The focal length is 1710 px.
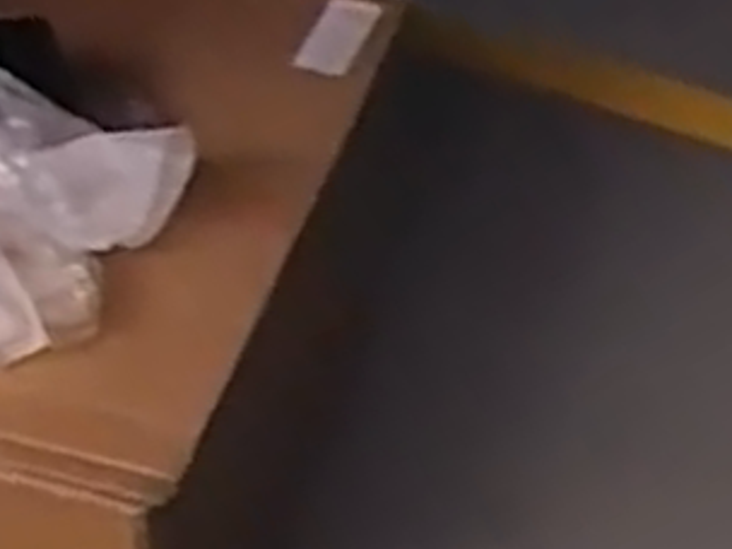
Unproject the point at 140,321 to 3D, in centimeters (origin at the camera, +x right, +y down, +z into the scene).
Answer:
(-15.4, 3.2, 116.2)

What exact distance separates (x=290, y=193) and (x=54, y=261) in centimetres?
20.4

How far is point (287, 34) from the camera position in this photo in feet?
4.386

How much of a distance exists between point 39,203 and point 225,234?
151 millimetres

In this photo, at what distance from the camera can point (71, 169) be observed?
1.127 m

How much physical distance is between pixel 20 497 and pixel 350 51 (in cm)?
46.6

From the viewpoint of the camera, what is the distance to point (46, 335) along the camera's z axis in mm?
1110

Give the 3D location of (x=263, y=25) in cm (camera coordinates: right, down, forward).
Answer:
(-8.0, -19.5, 133.6)

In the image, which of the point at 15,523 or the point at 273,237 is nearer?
the point at 15,523

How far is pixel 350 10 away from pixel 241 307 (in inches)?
11.83

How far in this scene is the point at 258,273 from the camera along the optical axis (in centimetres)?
119.8

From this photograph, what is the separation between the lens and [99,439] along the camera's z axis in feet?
3.934

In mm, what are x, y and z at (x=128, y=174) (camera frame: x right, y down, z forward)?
(-160, -67, 1147)

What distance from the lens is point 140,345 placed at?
1157mm

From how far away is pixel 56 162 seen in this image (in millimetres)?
1127

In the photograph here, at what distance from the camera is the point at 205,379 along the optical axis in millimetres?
1190

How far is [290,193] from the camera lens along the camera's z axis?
124.8cm

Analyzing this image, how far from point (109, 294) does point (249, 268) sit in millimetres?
103

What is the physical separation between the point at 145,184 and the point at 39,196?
0.283 feet
